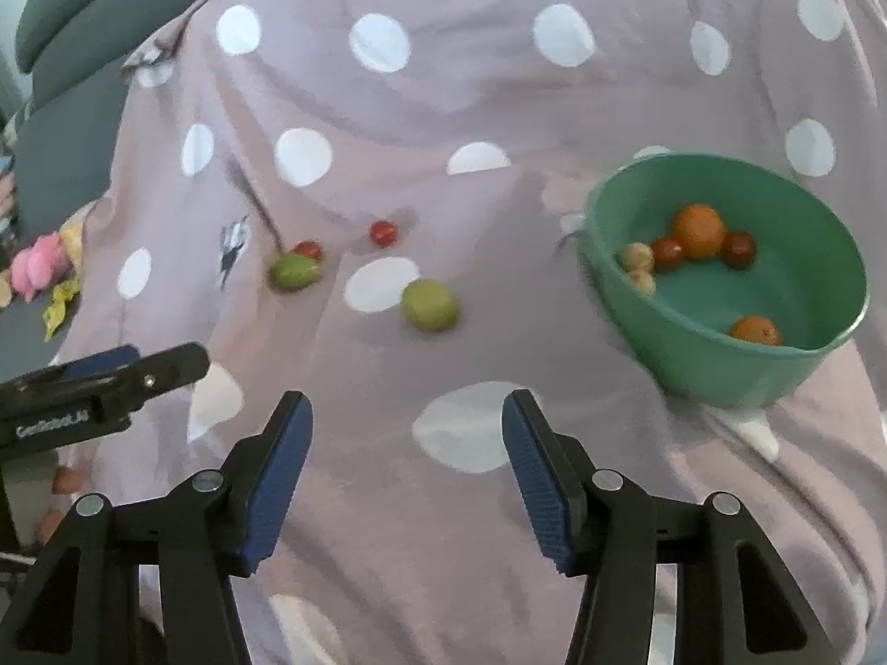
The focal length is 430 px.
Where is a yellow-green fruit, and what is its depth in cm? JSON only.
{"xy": [430, 305], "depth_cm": 30.5}
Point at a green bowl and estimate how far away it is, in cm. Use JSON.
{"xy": [756, 200], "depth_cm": 25.2}
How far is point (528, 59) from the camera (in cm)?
39.5
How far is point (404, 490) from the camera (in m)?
0.21
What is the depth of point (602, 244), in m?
0.22
